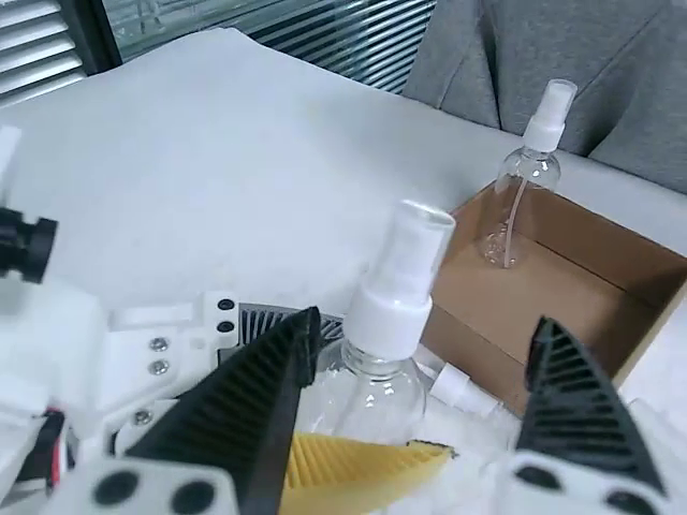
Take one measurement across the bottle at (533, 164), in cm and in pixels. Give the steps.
Real span: about 14.9 cm
Edges: (486, 260), (574, 84)
Span in the image = sqrt((574 - 486)^2 + (260 - 84)^2) = 197 px
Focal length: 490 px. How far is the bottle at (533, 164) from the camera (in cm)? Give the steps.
Distance from the camera = focal length * real span / span in the image = 490 * 14.9 / 197 = 37.1 cm
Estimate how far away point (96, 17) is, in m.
0.63
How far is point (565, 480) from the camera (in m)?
0.07
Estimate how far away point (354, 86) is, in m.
0.64
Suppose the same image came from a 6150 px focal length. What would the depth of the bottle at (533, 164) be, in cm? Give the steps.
Distance from the camera = focal length * real span / span in the image = 6150 * 14.9 / 197 = 465.2 cm
